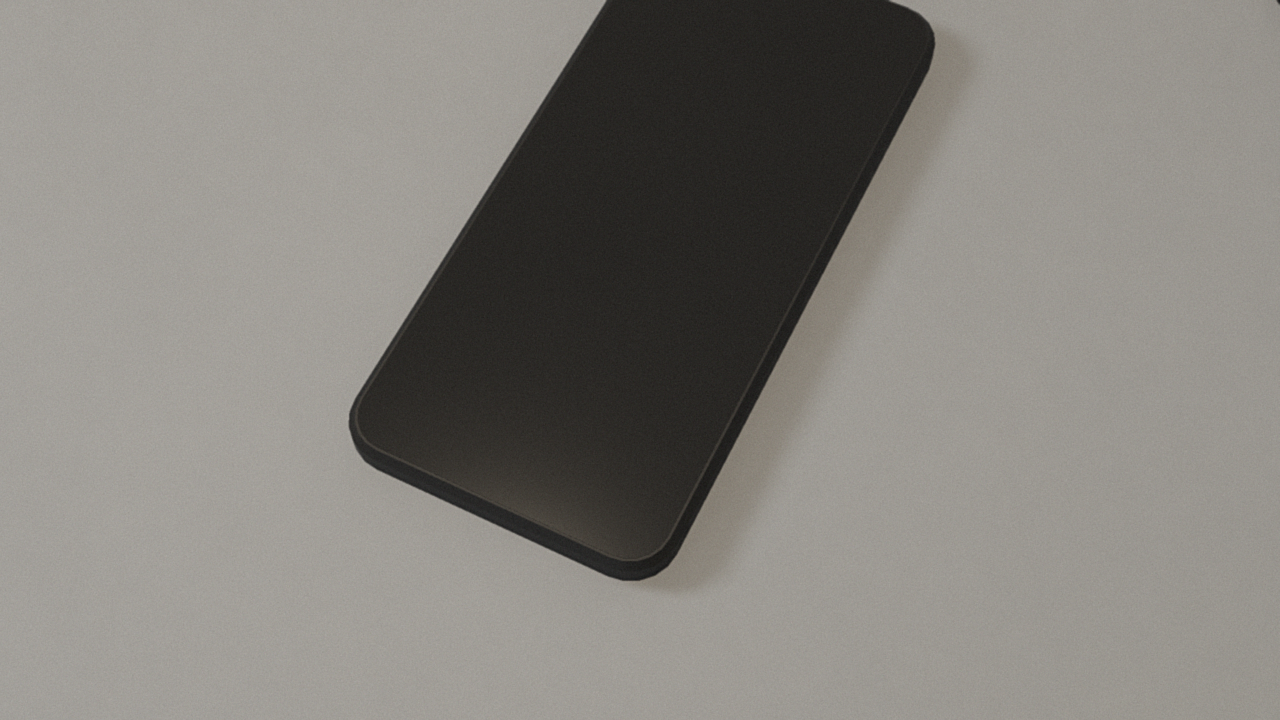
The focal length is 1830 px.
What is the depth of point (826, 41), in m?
0.397
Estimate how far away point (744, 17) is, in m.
0.401
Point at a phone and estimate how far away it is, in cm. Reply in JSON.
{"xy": [641, 269], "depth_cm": 37.1}
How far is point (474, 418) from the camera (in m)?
0.357
